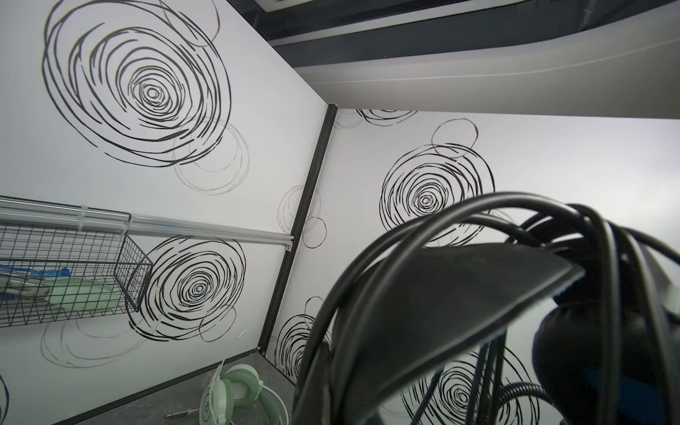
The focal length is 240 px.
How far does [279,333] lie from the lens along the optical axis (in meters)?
0.94

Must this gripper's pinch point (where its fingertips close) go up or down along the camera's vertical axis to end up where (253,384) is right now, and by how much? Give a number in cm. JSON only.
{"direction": "down", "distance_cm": 37.9}

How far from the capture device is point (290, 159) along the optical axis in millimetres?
853

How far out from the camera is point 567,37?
155.4cm

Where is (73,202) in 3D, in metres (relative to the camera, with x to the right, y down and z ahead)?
(-0.505, -0.026, 0.453)

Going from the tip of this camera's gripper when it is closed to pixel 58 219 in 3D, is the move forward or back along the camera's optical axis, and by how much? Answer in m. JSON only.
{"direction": "forward", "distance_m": 0.326}

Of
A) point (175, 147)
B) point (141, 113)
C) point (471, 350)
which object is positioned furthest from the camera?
point (175, 147)

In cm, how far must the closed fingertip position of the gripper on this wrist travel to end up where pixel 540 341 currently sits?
12.8

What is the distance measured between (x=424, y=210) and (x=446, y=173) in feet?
0.39

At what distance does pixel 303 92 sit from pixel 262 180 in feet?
1.06

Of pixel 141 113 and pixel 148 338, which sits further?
pixel 148 338

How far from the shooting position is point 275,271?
0.93 m

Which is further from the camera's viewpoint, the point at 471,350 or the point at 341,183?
the point at 341,183

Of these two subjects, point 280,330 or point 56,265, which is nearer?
point 56,265

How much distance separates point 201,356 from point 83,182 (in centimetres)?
56.4

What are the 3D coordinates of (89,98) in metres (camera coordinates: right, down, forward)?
(-0.457, -0.202, 0.437)

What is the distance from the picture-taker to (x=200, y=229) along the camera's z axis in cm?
63.5

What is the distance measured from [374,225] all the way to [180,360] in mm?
699

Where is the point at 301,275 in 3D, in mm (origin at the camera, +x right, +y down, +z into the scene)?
(-140, 215, 926)

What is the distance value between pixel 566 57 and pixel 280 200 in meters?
2.10

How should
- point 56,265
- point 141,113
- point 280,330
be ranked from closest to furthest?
1. point 56,265
2. point 141,113
3. point 280,330

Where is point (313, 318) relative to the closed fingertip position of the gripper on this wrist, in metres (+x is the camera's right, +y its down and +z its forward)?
(-0.088, 0.298, 0.774)

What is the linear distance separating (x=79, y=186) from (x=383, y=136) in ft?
2.56

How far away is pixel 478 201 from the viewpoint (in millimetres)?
83

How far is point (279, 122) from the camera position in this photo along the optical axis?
2.543ft

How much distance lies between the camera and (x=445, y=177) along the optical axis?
0.69 metres

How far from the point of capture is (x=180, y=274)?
653mm
